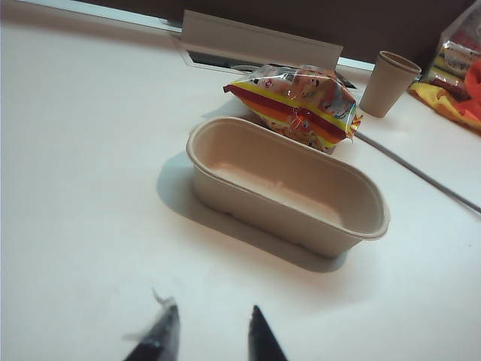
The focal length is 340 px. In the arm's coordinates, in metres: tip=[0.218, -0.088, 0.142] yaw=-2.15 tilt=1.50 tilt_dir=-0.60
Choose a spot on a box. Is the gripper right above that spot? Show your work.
Box: pixel (249, 207)
Spot straight below the gripper: below the picture
Offset right in the picture ≈ 0.033 m
Offset up in the picture ≈ 0.169 m
Picture right, in the arm's axes = (cos(yaw), sin(yaw)) = (cos(-2.15), sin(-2.15)) = (-0.547, -0.837)
Picture up, in the arm's axes = (-sin(yaw), cos(yaw)) = (0.837, -0.547)
Move = offset right * picture right + offset up * picture up = 0.033 * (-0.547, -0.837) + 0.169 * (0.837, -0.547) = (0.123, -0.120) m
New position = tip + move = (0.218, -0.088) + (0.123, -0.120) = (0.341, -0.208) m
Length of the move = sqrt(0.123^2 + (-0.120)^2) = 0.172 m
Lined up (within 0.02 m)? 0.172 >= 0.02, so no
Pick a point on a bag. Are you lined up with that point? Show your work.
Bag: pixel (296, 105)
Spot straight below the gripper: below the picture
Offset right in the picture ≈ 0.081 m
Offset up in the picture ≈ 0.339 m
Picture right, in the arm's axes = (cos(yaw), sin(yaw)) = (cos(-2.15), sin(-2.15)) = (-0.547, -0.837)
Picture up, in the arm's axes = (-sin(yaw), cos(yaw)) = (0.837, -0.547)
Move = offset right * picture right + offset up * picture up = 0.081 * (-0.547, -0.837) + 0.339 * (0.837, -0.547) = (0.239, -0.253) m
New position = tip + move = (0.218, -0.088) + (0.239, -0.253) = (0.457, -0.341) m
Length of the move = sqrt(0.239^2 + (-0.253)^2) = 0.348 m
Lined up (within 0.02 m)? 0.348 >= 0.02, so no
